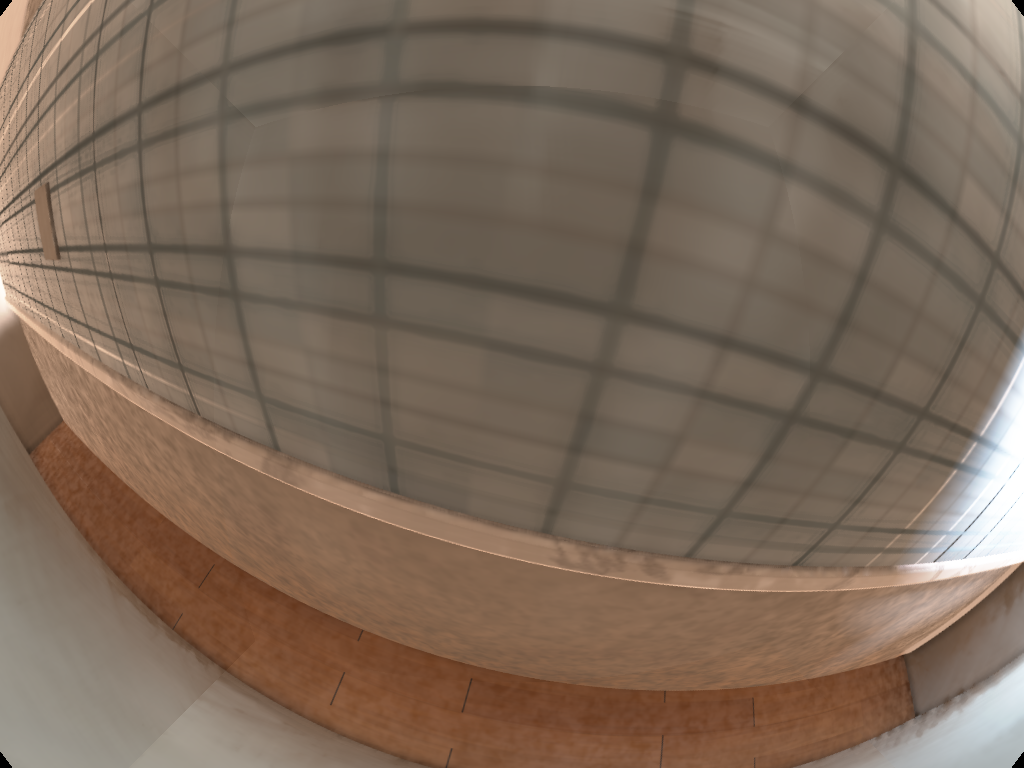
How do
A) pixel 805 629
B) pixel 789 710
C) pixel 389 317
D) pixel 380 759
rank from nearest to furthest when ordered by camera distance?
pixel 389 317, pixel 380 759, pixel 805 629, pixel 789 710

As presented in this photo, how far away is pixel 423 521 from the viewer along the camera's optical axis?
1.239 feet

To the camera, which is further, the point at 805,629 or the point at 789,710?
the point at 789,710

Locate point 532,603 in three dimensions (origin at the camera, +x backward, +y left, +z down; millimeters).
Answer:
(-551, -34, 360)

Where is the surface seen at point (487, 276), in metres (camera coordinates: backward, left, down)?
(-0.230, 0.015, -0.067)

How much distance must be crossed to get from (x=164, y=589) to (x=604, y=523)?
1561mm

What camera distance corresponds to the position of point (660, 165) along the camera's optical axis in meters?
0.173

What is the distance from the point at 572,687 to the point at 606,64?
4.408ft

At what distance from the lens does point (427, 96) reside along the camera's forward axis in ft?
0.564

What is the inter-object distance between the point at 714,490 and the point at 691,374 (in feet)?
0.412

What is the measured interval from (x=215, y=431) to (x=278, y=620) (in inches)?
37.18

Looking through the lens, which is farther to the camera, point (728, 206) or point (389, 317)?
point (389, 317)

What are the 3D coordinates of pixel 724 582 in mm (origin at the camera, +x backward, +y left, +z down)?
(-354, -249, 232)

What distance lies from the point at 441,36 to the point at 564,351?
8.48 inches

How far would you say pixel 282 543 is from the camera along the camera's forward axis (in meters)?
0.665

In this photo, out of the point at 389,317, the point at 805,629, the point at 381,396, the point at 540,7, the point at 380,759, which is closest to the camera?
the point at 540,7

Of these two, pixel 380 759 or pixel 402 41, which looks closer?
pixel 402 41

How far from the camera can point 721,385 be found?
9.33 inches

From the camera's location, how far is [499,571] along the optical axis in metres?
0.505

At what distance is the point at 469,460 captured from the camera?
1.062 ft

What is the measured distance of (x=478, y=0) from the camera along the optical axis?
13.3 centimetres

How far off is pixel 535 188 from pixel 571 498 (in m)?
0.253

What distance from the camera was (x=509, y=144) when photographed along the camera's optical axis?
0.599ft
